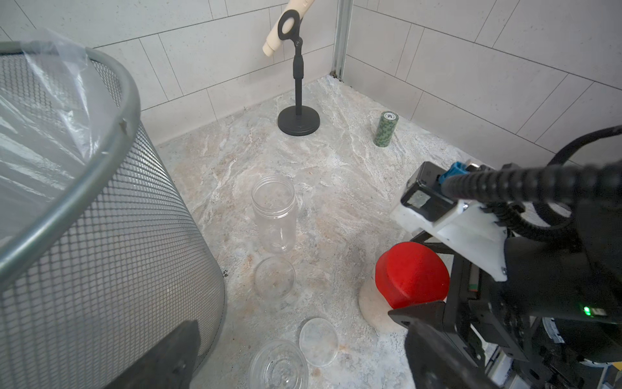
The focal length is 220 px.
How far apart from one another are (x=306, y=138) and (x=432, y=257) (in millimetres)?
383

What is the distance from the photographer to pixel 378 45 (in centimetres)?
64.4

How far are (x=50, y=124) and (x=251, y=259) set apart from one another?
0.895ft

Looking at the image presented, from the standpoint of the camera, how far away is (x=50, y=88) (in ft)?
0.631

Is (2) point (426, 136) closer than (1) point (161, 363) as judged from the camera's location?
No

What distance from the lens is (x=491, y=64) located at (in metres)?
0.473

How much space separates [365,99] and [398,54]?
135 mm

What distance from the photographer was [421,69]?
0.583 m

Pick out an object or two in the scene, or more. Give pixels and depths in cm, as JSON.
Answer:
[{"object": "red-lidded jar", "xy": [412, 279], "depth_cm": 23.6}, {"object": "moldy rice", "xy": [369, 304], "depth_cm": 29.1}]

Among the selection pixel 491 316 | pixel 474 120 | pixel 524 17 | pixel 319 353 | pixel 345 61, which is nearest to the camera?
pixel 491 316

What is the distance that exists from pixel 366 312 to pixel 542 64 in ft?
1.798

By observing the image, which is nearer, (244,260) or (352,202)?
(244,260)

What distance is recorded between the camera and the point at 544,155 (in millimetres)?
470

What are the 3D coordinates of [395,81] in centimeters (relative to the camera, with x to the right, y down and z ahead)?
(28.1, -34.5, 65.5)

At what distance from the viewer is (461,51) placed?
50.1 centimetres

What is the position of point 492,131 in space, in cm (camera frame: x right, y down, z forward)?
(46.4, -16.6, 52.8)

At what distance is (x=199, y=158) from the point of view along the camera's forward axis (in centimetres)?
49.8

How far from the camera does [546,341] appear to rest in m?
0.294
